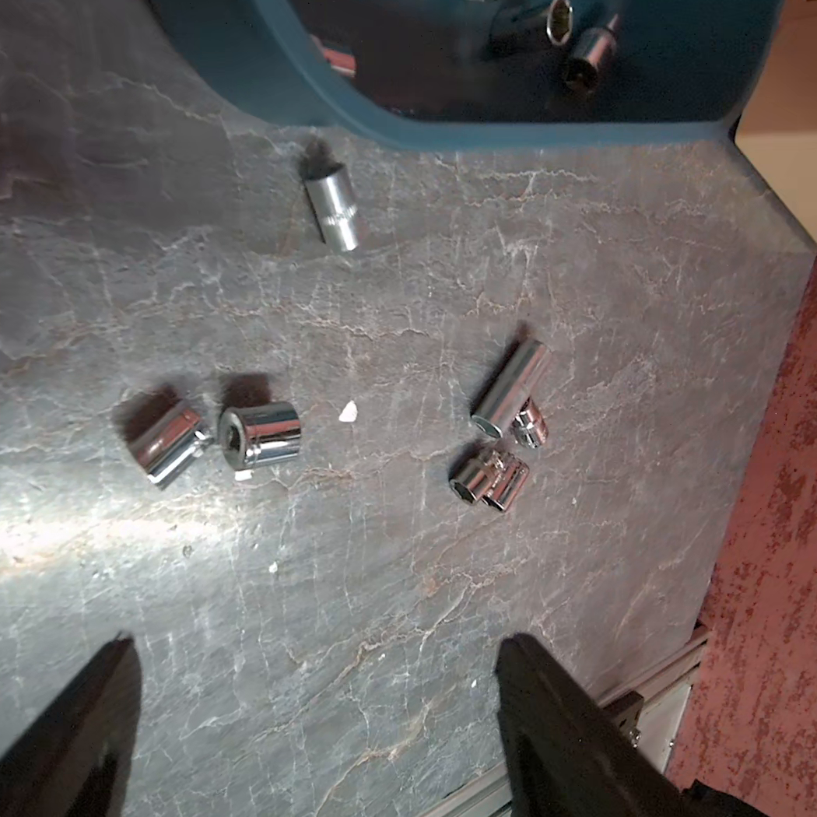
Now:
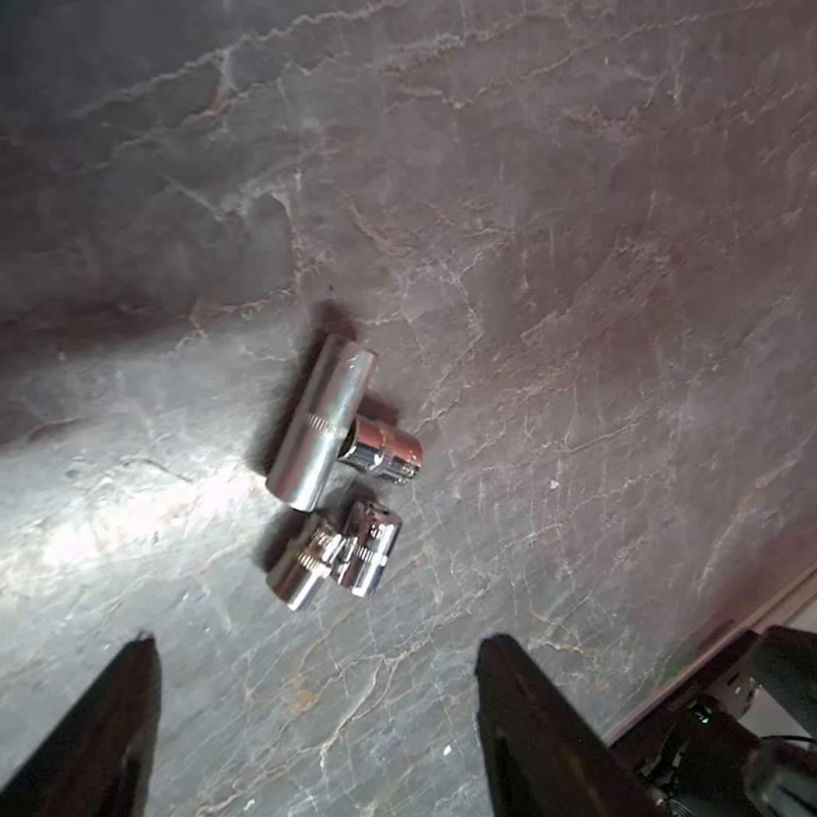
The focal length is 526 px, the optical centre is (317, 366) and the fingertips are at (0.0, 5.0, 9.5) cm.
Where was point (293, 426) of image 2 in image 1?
[497, 385]
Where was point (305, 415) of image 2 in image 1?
[509, 380]
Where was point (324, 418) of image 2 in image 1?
[523, 383]
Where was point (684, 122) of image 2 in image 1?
[678, 298]
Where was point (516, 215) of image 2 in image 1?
[603, 315]
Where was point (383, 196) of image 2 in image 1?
[561, 275]
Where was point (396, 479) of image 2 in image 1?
[528, 445]
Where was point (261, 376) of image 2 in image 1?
[488, 349]
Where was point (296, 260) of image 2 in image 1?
[521, 291]
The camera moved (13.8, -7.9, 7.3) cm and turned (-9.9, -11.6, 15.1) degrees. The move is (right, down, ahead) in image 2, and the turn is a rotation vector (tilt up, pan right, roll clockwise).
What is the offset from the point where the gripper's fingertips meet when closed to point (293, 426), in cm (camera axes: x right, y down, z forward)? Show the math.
In image 1: (497, 385)
Lens distortion: small
With the camera's turn undone = (497, 385) rotated by (9.9, 11.6, -15.1) degrees = (616, 223)
Parallax in x = 616 - 293 = 323 px
Pixels from centre = 616 - 317 = 299 px
Depth = (focal length * move right - pixels from centre * move ahead) / parallax = (526 * 13.8 - 299 * 7.3) / 323 = (7258.8 - 2182.7) / 323 = 5076.1 / 323 = 15.7 cm
Right of the camera = (x - centre x) * depth / focal length = (293 - 317) * 15.7 / 526 = -0.7 cm
Down from the camera = (y - centre y) * depth / focal length = (426 - 366) * 15.7 / 526 = 1.8 cm
Offset = (right, down, depth) - fingertips = (-0.7, 1.8, 15.7) - (0.0, 5.0, 9.5) = (-0.7, -3.2, 6.2) cm
Would the fingertips close on that exact spot? no
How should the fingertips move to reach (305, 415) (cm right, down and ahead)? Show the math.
In image 1: (509, 380)
Lens distortion: small
With the camera's turn undone = (509, 380) rotated by (9.9, 11.6, -15.1) degrees = (629, 214)
Parallax in x = 629 - 305 = 324 px
Pixels from centre = 629 - 317 = 312 px
Depth = (focal length * move right - pixels from centre * move ahead) / parallax = (526 * 13.8 - 312 * 7.3) / 324 = (7258.8 - 2277.6) / 324 = 4981.2 / 324 = 15.4 cm
Right of the camera = (x - centre x) * depth / focal length = (305 - 317) * 15.4 / 526 = -0.4 cm
Down from the camera = (y - centre y) * depth / focal length = (415 - 366) * 15.4 / 526 = 1.4 cm
Offset = (right, down, depth) - fingertips = (-0.4, 1.4, 15.4) - (0.0, 5.0, 9.5) = (-0.4, -3.6, 5.9) cm
Would the fingertips close on that exact spot? no
